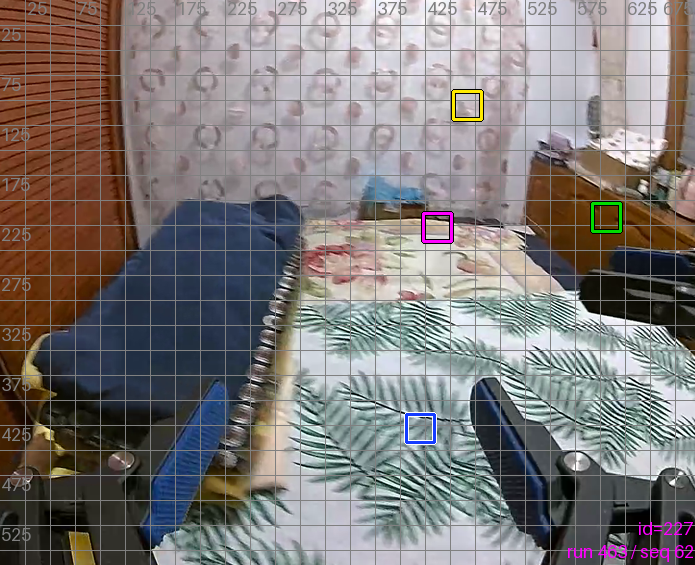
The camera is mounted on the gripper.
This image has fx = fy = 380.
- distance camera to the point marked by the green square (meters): 1.49
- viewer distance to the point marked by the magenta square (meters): 1.50
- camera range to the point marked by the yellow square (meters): 1.89
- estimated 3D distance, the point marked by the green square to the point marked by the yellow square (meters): 0.96
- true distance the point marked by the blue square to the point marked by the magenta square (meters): 1.30
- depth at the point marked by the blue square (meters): 0.28
